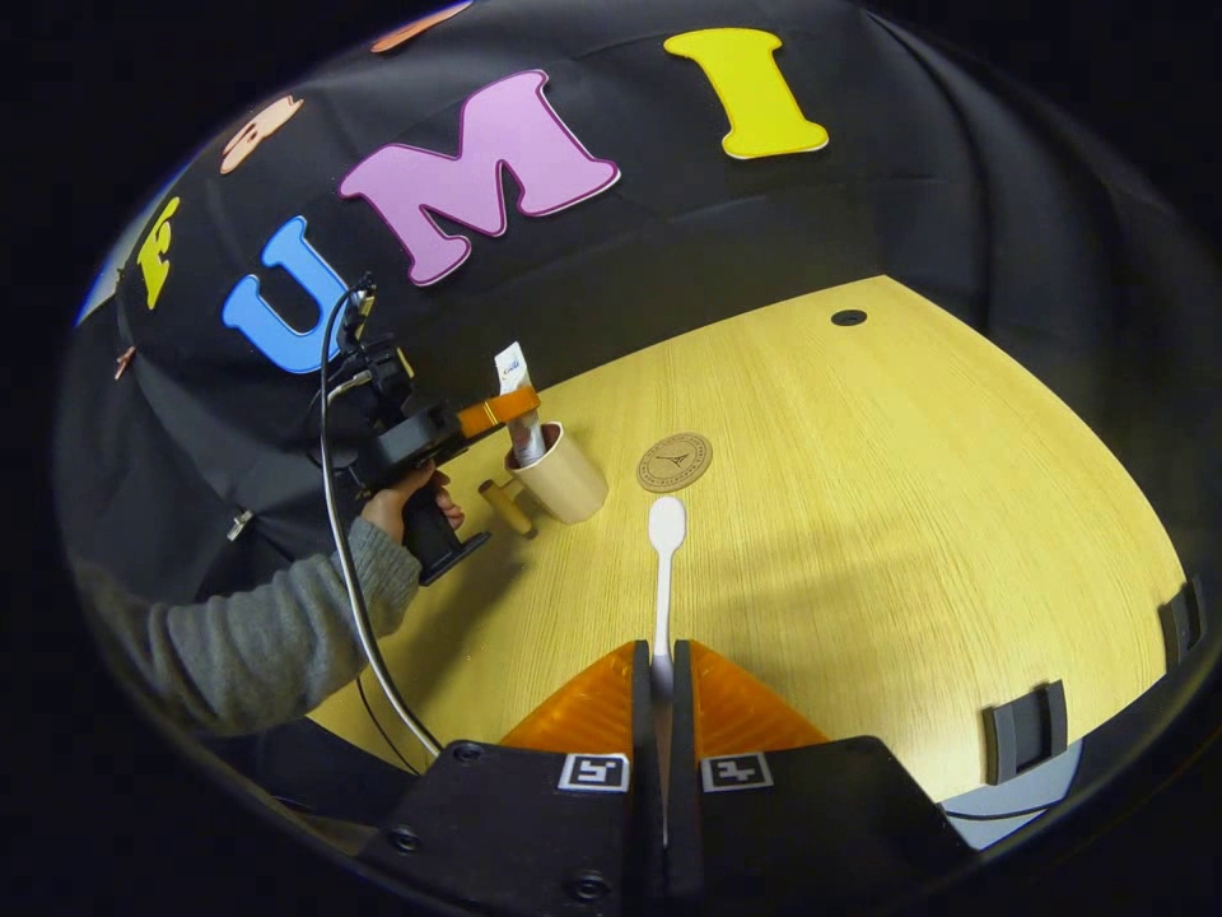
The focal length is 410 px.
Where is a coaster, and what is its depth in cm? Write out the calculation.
Pixel: (675, 460)
Opposite edges: (638, 481), (711, 444)
Size in the image = sqrt((711 - 638)^2 + (481 - 444)^2) = 82 px
True size: about 9.4 cm
Depth = focal length * true size / size in the image = 410 * 9.4 / 82 = 47.0 cm
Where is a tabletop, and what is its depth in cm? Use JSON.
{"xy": [912, 510], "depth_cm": 27.6}
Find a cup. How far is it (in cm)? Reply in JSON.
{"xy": [564, 479], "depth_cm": 42.1}
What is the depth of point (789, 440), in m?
0.401
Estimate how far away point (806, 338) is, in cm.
52.2
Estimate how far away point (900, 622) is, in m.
0.220
